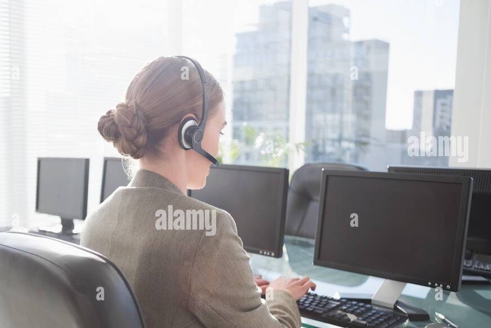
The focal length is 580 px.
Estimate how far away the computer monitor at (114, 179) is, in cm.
350.0
